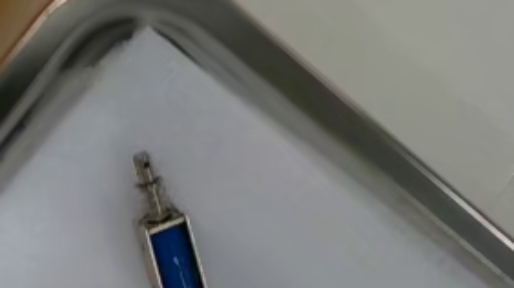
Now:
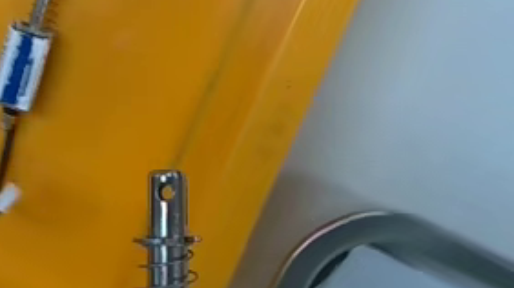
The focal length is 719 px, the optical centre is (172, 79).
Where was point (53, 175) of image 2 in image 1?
out of view
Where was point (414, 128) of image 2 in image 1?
out of view
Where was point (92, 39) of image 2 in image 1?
out of view
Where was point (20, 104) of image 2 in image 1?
out of view
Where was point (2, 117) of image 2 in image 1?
out of view
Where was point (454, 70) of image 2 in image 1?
out of view
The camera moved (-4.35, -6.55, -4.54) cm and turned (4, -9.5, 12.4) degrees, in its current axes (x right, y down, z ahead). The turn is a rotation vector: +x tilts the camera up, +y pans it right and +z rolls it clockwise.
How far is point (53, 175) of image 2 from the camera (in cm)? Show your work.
Match in image 1: out of view, so can't triangulate
Depth by eye ≈ 27.2 cm
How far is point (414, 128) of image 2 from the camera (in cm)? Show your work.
Match in image 1: out of view, so can't triangulate
Depth by eye ≈ 27.6 cm
